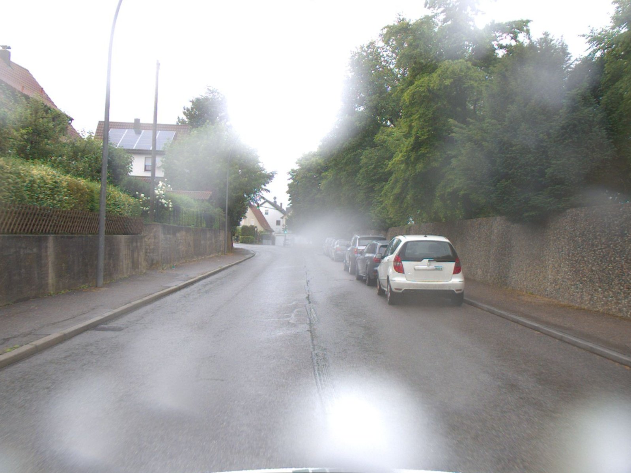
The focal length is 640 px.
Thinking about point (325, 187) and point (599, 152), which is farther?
point (325, 187)

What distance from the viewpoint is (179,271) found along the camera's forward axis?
24.5m

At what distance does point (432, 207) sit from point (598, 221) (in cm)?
1645

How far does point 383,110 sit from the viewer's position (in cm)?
5355

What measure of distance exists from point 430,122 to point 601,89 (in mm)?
8612

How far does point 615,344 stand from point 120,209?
15.5 meters

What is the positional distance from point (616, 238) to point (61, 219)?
41.2 ft

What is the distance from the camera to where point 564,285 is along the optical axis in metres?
15.7

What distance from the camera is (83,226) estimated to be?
54.3ft

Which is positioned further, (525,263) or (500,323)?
(525,263)

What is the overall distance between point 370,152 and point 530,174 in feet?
110

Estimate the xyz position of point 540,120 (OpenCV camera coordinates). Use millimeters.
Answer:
(5608, -2772, 15922)

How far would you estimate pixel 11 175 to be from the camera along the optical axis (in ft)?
41.1

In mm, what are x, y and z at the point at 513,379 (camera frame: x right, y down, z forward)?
(2206, 1517, 7125)

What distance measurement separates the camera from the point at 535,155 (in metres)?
16.0

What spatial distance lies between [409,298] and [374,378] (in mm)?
7897

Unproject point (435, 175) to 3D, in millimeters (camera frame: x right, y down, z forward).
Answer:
(4906, -2352, 25972)

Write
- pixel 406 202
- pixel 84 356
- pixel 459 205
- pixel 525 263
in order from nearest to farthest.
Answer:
pixel 84 356
pixel 525 263
pixel 406 202
pixel 459 205

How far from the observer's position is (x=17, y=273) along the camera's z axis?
40.6 feet

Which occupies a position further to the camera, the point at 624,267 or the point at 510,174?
the point at 510,174

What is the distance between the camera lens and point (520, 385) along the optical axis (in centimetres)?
685

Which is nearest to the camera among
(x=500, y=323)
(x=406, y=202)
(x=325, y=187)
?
(x=500, y=323)

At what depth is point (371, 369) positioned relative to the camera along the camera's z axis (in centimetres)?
736
